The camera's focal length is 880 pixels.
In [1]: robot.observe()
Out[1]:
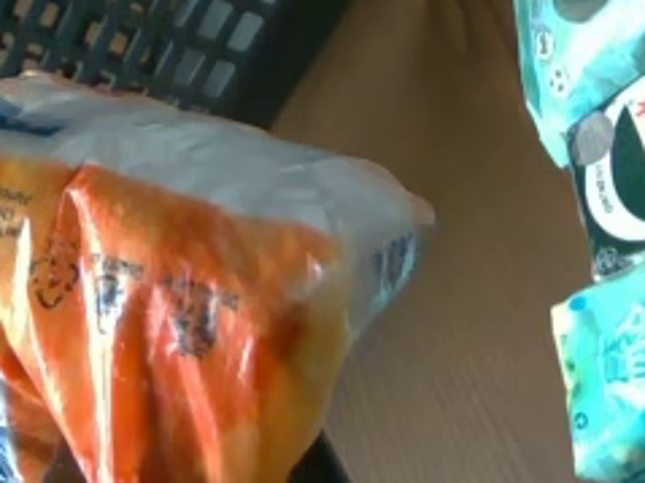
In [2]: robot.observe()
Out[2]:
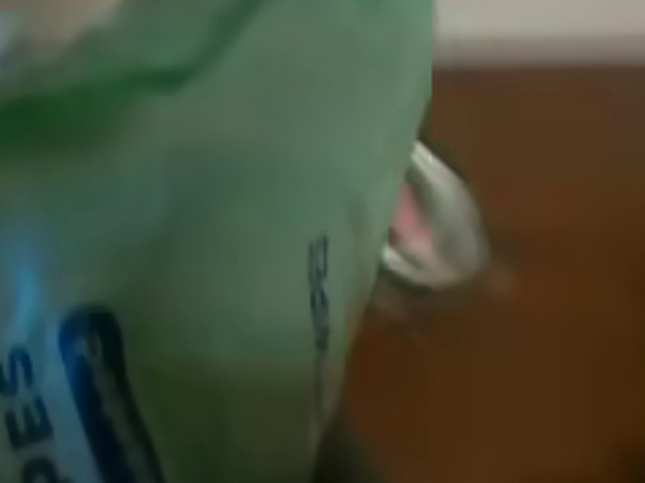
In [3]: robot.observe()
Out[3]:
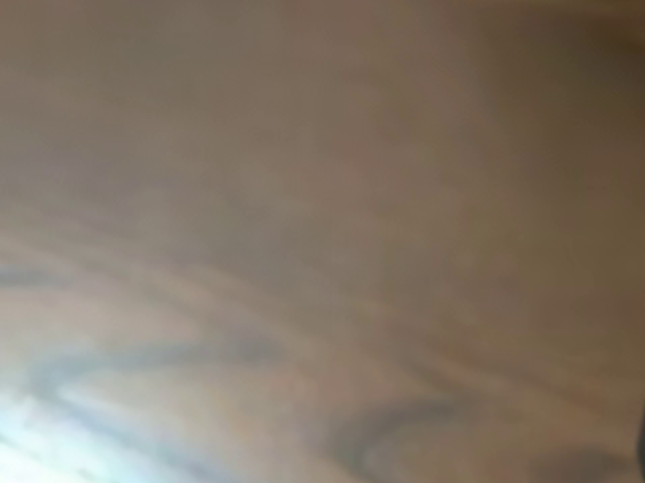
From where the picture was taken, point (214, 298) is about 403 mm away.
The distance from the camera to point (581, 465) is 412 mm.
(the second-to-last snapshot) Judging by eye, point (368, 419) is 325 mm from the camera.
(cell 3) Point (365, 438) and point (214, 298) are 90 mm apart.
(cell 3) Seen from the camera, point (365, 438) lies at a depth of 406 mm.
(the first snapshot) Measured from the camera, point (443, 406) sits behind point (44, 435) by 277 mm.
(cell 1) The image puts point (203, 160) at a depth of 69 mm.
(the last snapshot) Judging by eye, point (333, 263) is 407 mm from the camera.
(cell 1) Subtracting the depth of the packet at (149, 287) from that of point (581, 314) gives 208 mm.
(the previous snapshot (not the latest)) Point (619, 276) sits 406 mm from the camera.
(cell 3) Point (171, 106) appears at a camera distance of 403 mm.
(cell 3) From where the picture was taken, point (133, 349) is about 401 mm away.
